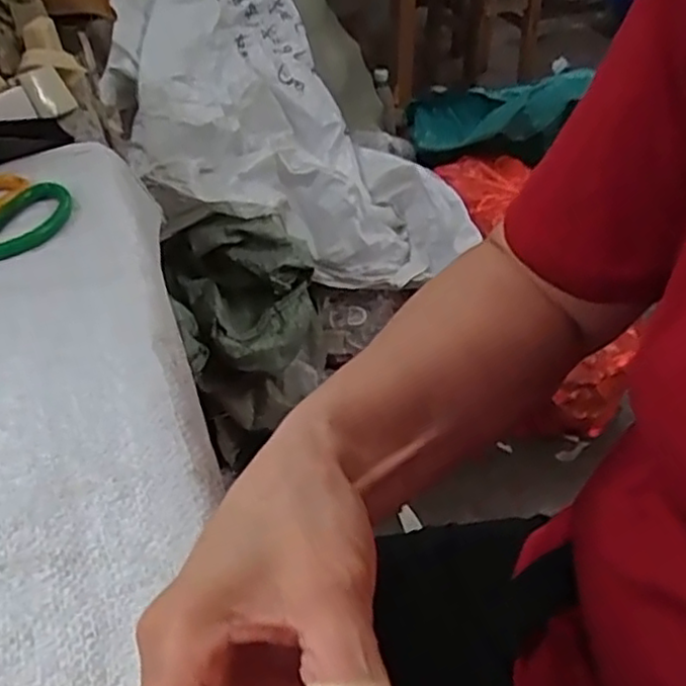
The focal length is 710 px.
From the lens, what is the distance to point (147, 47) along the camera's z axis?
108.6 centimetres

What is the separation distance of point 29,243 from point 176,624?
35.1 centimetres

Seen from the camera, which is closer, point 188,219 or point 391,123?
point 188,219

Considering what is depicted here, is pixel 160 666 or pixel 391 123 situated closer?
pixel 160 666

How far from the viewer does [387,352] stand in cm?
29.3

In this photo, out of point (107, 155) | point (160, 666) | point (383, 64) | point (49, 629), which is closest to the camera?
point (160, 666)

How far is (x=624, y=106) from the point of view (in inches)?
10.65

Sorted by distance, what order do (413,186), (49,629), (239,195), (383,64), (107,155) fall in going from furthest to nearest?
1. (383,64)
2. (413,186)
3. (239,195)
4. (107,155)
5. (49,629)

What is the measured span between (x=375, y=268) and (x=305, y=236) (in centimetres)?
13.2

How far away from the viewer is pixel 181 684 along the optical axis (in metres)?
0.17

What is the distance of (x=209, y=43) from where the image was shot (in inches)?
46.10

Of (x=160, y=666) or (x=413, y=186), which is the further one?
(x=413, y=186)

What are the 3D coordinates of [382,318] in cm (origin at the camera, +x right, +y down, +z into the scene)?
(6.7, -4.2, 121.4)

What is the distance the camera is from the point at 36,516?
305 mm

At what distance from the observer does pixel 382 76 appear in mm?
1763

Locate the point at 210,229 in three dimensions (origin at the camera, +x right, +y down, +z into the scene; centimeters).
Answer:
(-18.5, -15.9, 98.7)

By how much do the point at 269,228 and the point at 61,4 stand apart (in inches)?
15.05

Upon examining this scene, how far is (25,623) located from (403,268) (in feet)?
3.06

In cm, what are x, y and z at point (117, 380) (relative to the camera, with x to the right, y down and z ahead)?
(-11.8, 2.0, 36.8)

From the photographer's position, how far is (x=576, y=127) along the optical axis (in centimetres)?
30.5

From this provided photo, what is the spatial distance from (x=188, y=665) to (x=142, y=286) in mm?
301

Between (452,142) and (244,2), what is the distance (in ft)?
1.50

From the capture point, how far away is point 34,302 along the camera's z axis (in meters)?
0.42
